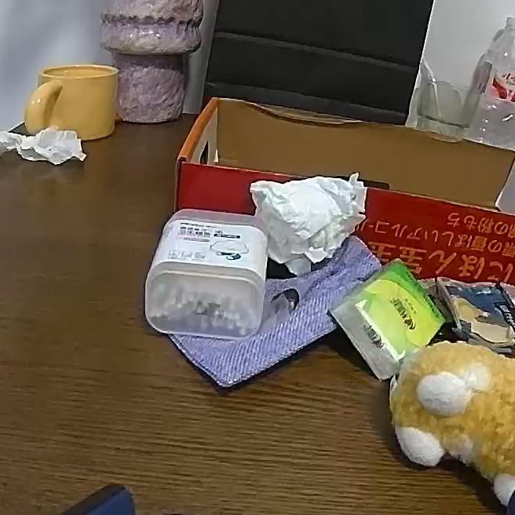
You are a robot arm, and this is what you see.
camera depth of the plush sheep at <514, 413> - 9.4 inches
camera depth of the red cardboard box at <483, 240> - 15.8 inches
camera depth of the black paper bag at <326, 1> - 24.3 inches
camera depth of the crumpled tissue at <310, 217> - 13.4 inches
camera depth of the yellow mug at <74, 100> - 22.3 inches
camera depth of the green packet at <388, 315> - 12.7 inches
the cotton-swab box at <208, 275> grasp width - 2.4 inches
